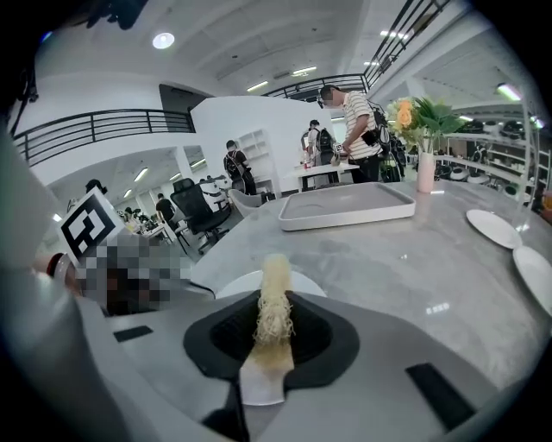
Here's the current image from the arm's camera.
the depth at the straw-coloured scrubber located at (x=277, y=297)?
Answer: 8.8 cm
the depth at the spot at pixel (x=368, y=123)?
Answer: 81.1 cm
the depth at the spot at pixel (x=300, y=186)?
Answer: 328.7 cm
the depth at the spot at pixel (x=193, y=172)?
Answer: 352.3 cm
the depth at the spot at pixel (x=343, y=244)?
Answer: 20.1 cm
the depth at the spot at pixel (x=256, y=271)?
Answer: 20.1 cm
